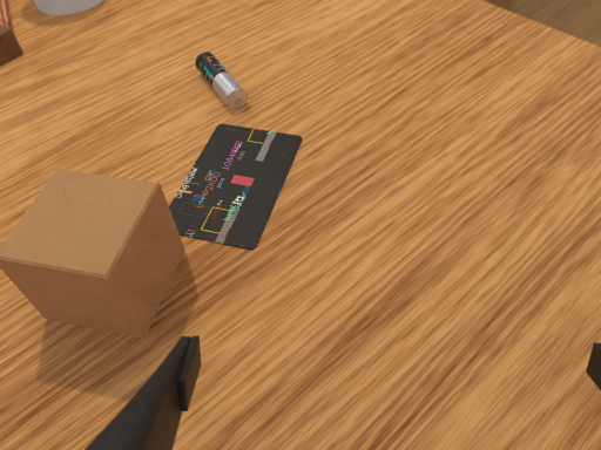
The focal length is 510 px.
Does the camera see the battery located at column 221, row 80 at a greater distance than the block located at column 95, row 252? Yes or no?
yes
How long would a straight line from pixel column 284, row 277 to the block located at column 95, row 252 be, in mm? Roughly is fine.
approximately 85mm
Is the distance from the camera to pixel column 284, row 277 greater than the distance to pixel column 576, row 122? Yes or no?
no
